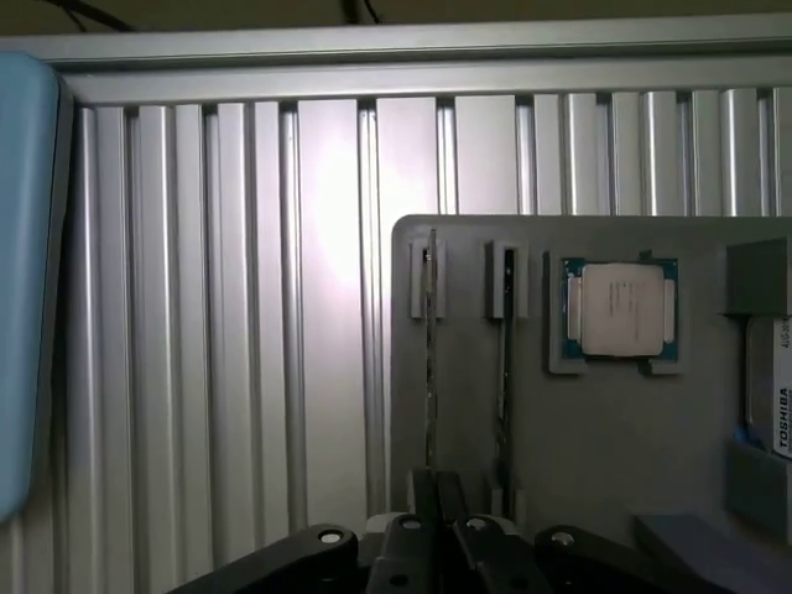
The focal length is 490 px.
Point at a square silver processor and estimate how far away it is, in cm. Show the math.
Location: (620, 309)
Endpoints: (568, 309), (673, 309)
Size in the image = 673 − 568 = 105 px
True size ≈ 4.8 cm
Distance from the camera = focal length × true size ÷ size in the image = 490 × 4.8 ÷ 105 = 22.4 cm
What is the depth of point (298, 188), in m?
0.246
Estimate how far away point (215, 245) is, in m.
0.246
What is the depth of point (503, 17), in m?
0.253
